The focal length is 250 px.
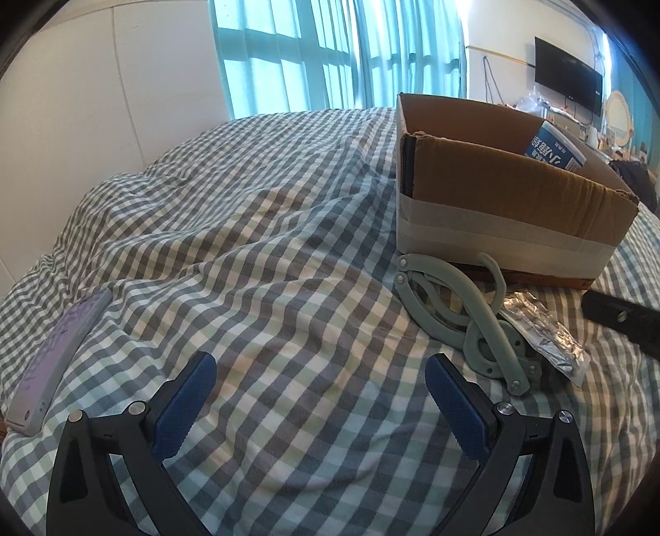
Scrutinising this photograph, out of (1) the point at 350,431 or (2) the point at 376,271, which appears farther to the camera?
(2) the point at 376,271

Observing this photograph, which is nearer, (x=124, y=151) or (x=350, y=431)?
(x=350, y=431)

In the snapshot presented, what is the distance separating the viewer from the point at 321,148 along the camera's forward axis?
331mm

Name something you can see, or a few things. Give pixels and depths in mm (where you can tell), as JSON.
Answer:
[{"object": "checked bedcover", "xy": [256, 248], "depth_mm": 190}, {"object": "pale green folding hanger", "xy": [462, 313]}, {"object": "lilac case", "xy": [58, 359]}, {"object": "pack", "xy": [545, 334]}]

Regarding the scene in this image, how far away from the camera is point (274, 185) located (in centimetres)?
25.8

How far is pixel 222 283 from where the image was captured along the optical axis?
0.618 ft

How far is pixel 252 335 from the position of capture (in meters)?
0.148

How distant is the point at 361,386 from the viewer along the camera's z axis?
129 mm

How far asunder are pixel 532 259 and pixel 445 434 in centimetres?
13.7

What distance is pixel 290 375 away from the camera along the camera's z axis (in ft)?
0.428

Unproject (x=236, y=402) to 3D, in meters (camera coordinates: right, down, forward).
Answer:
(-0.047, 0.066, 0.124)

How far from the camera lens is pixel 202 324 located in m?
0.155

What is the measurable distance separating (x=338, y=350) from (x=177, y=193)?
338mm

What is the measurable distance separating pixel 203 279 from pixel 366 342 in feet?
0.451

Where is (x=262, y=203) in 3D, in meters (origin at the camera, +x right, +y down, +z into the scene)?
(-0.058, -0.080, 0.242)

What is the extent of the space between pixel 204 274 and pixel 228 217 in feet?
0.211

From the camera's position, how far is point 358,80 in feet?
5.213

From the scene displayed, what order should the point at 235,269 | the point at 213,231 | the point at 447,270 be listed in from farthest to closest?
the point at 213,231 → the point at 235,269 → the point at 447,270
